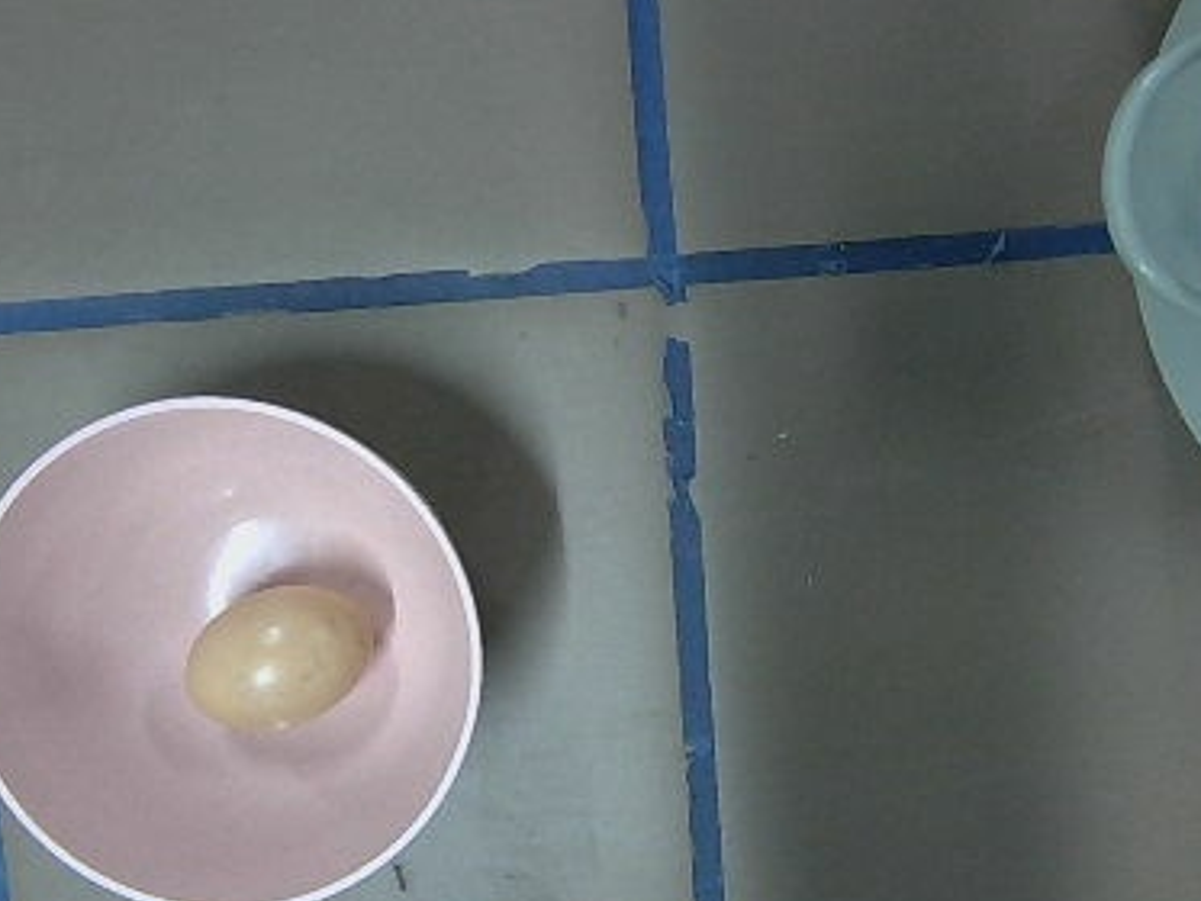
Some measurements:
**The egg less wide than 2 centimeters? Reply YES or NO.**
NO

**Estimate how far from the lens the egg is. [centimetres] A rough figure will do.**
approximately 45 centimeters

